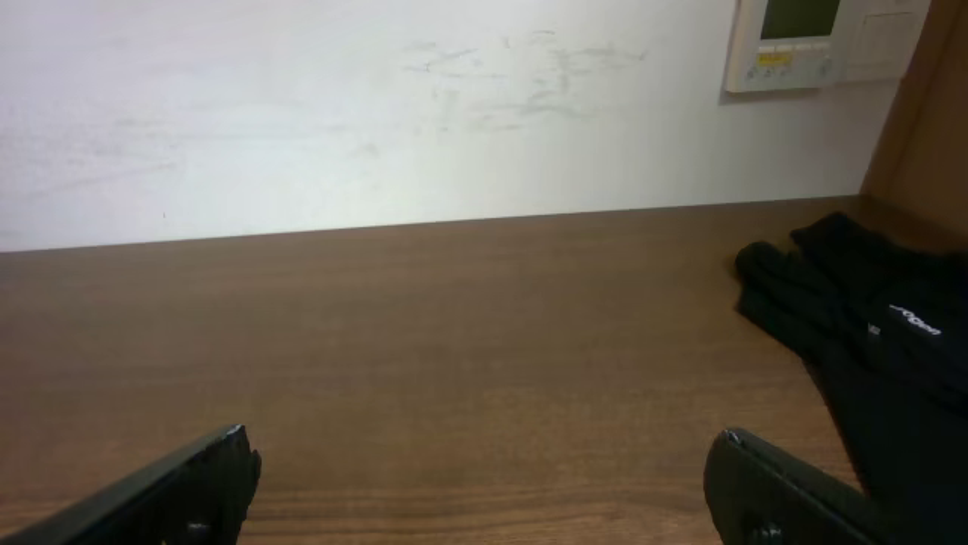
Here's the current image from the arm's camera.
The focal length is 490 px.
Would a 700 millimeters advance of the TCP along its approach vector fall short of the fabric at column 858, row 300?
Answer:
No.
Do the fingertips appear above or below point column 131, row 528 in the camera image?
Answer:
Above.
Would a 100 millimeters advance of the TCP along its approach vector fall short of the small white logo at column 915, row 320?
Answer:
Yes.
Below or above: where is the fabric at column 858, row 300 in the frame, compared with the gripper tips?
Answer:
Above.
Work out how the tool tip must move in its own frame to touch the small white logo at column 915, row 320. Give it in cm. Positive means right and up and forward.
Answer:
33, -12, 25
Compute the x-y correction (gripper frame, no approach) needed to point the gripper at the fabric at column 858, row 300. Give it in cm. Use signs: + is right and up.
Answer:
32, -12
